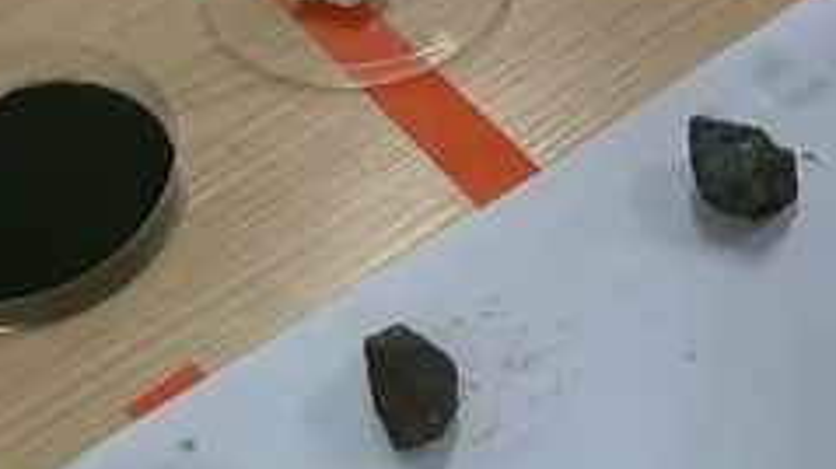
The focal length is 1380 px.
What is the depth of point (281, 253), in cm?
34.7
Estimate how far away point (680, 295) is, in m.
0.32
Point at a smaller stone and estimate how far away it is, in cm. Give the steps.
Position in the image: (750, 180)
Edge pixels: (690, 168), (795, 168)
Span in pixels = 795 - 690 = 105 px
Physical span ~ 2.4 cm
Depth = focal length * physical span / span in pixels = 1380 * 2.4 / 105 = 31.5 cm
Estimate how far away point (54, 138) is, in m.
0.38
